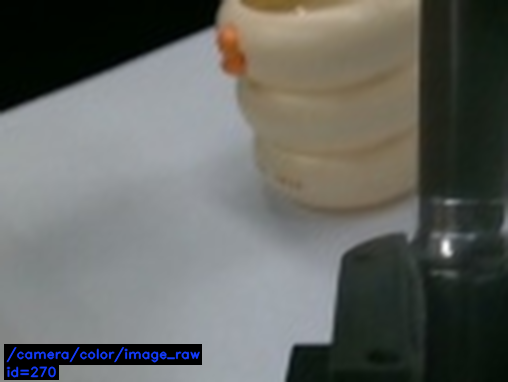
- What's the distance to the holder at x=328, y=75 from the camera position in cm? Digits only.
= 34.2
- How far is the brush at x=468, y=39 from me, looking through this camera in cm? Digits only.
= 7.8
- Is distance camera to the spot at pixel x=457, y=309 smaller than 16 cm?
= Yes
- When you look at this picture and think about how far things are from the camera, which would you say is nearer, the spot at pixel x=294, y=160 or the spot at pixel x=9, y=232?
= spot at pixel x=294, y=160
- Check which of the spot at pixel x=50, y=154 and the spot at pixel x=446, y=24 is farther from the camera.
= spot at pixel x=50, y=154
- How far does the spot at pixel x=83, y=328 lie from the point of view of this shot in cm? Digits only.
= 36.6
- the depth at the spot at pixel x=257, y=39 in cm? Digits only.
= 34.8
